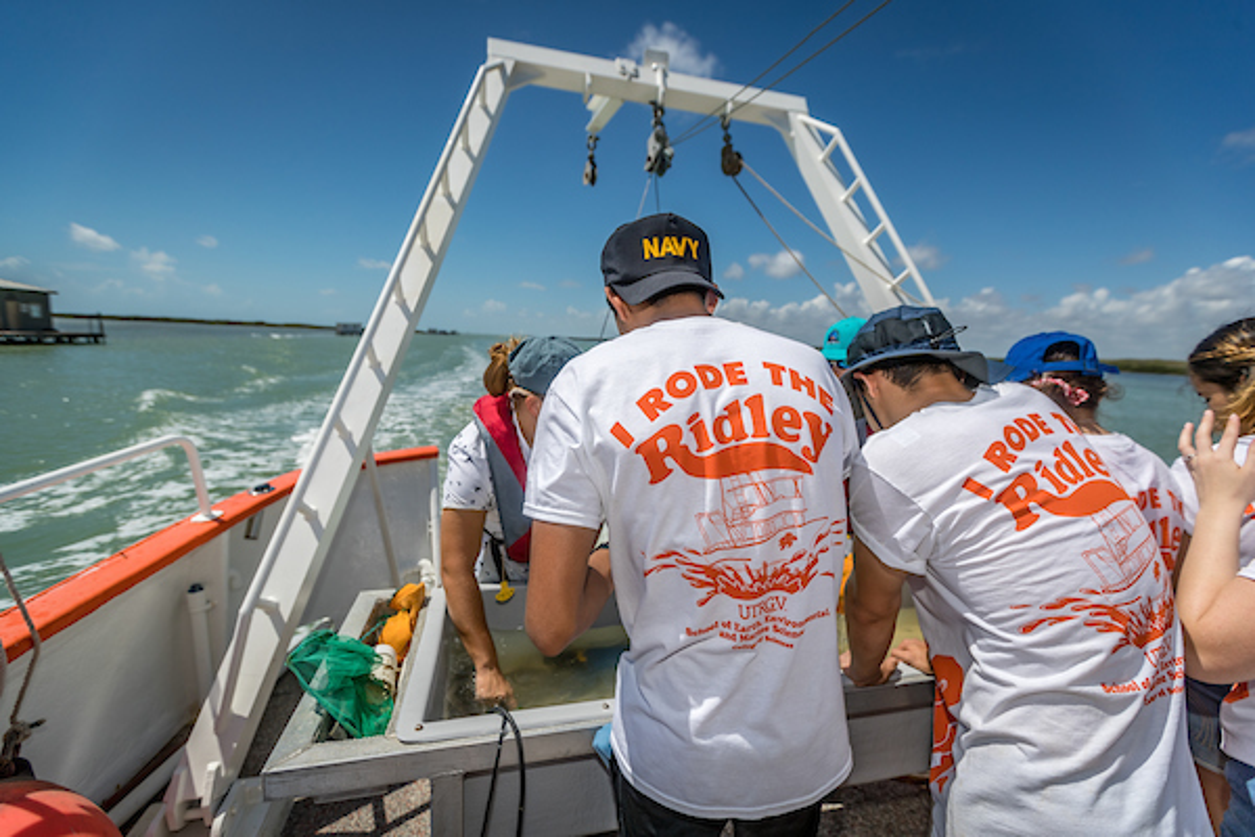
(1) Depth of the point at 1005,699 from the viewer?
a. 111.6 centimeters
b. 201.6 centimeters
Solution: a
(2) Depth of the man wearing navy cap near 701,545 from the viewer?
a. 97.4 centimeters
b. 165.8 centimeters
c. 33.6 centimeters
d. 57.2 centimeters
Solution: a
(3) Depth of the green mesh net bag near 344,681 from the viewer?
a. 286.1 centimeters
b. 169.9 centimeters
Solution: b
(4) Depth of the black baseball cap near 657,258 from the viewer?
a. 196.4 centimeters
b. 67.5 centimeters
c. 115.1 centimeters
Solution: c
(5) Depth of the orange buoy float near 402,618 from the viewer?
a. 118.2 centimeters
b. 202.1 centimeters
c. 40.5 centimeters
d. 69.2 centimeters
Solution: b
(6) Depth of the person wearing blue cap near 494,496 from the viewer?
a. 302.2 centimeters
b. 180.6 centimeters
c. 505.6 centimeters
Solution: b
